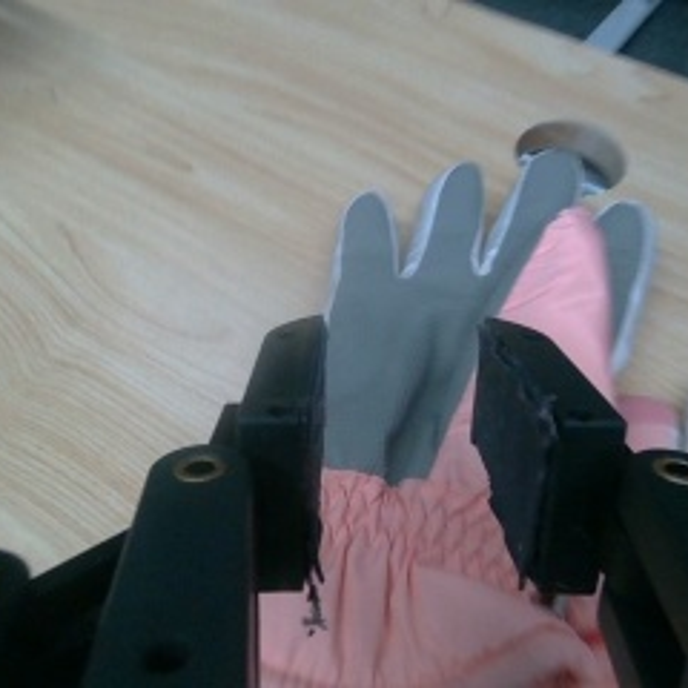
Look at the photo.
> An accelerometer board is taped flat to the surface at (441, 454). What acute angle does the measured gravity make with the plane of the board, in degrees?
77 deg.
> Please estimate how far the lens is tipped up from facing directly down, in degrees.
32 deg.
